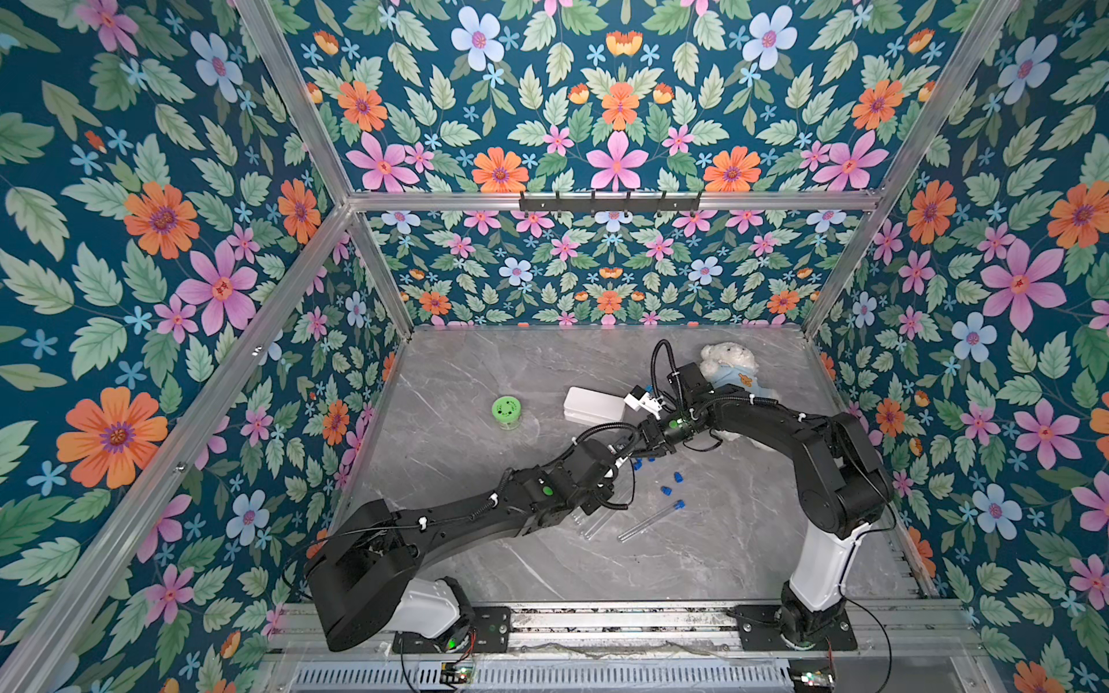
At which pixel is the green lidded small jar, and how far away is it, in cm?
(506, 410), 99.3 cm
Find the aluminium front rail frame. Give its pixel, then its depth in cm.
(965, 634), 75.9 cm
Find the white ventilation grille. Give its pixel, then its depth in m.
(637, 675), 0.714 m
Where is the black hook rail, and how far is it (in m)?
(592, 202), 0.938 m
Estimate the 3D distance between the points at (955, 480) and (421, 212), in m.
1.24
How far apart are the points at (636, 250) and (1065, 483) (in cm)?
86.5
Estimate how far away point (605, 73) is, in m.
0.77
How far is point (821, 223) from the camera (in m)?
1.01
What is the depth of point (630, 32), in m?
0.72
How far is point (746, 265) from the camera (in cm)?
111.3
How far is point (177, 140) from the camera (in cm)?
58.5
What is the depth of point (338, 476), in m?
0.96
